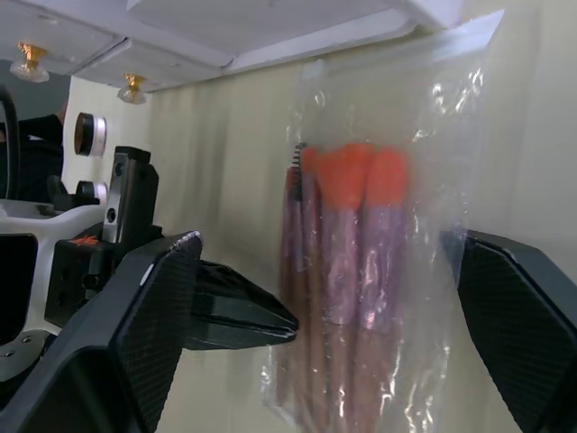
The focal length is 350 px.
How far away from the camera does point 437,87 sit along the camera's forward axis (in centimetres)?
10.0

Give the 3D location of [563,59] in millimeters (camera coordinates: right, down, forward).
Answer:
(65, -36, 82)

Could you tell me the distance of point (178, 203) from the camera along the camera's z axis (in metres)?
0.239

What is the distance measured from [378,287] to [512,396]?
42 mm

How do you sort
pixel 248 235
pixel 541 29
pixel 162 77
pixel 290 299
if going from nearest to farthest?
1. pixel 541 29
2. pixel 290 299
3. pixel 248 235
4. pixel 162 77

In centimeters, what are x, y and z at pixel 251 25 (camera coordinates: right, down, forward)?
(-1.4, -7.1, 13.2)

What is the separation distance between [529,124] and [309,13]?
73mm

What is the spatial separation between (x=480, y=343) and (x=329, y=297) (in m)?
0.047

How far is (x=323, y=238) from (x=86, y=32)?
14.3cm

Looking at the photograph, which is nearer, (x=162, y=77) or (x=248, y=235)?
(x=248, y=235)

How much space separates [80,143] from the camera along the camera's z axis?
1.299 ft

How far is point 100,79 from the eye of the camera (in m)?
0.246

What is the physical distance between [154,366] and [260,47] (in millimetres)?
137

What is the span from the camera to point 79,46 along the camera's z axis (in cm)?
18.2

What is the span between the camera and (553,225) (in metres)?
0.079

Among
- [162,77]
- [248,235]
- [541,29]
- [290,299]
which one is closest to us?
[541,29]

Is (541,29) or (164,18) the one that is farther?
(164,18)

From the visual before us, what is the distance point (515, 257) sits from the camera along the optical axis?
0.236ft

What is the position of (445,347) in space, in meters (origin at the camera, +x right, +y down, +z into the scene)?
(0.042, 0.036, 0.093)

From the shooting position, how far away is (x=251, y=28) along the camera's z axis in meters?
0.135

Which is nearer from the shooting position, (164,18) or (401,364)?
(401,364)

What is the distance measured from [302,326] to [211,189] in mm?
108

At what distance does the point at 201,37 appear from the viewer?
0.156 metres
